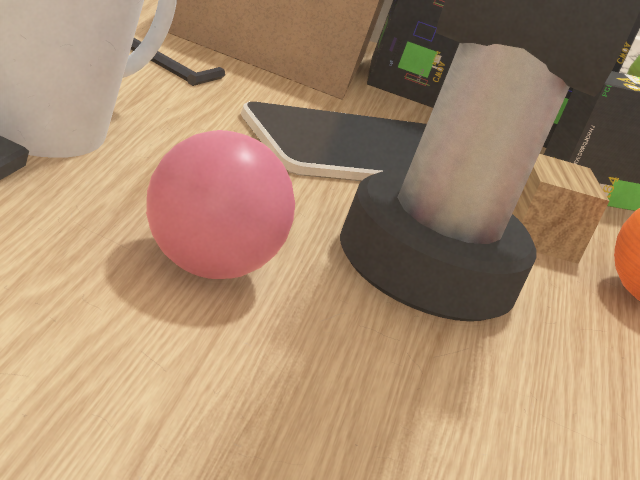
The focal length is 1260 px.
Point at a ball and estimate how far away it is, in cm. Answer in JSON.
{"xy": [220, 204], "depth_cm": 53.4}
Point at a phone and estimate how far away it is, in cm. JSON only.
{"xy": [333, 140], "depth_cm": 74.5}
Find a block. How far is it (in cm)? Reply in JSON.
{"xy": [561, 207], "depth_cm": 70.9}
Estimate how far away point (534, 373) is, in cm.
59.8
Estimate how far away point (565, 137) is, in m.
0.801
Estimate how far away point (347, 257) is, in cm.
63.2
